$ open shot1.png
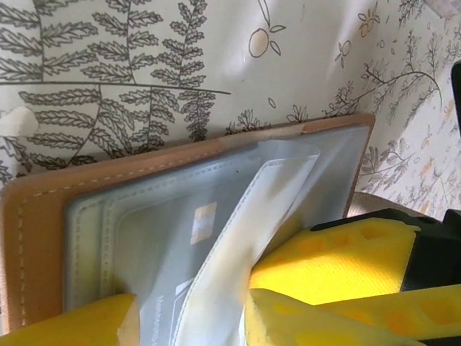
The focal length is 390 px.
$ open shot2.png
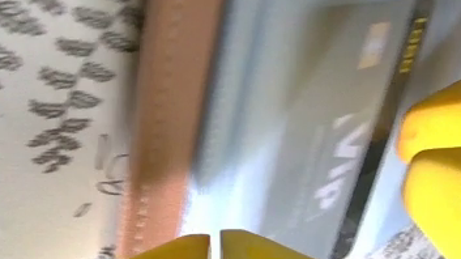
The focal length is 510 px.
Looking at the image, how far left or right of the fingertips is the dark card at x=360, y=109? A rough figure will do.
37 millimetres to the right.

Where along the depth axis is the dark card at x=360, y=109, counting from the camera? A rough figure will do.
About 129 millimetres.

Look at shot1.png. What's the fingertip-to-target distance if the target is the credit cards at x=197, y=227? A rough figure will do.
About 24 millimetres.

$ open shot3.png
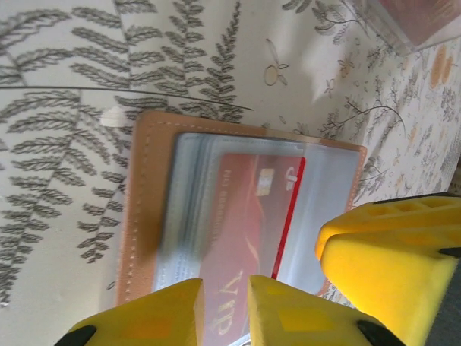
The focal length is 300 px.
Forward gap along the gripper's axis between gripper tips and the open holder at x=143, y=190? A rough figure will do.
About 7 millimetres.

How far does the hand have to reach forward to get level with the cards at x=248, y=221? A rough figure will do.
About 29 millimetres.

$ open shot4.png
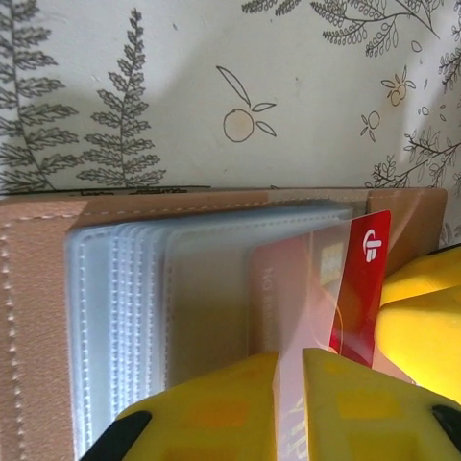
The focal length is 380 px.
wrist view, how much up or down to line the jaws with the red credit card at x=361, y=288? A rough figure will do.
7 millimetres up.

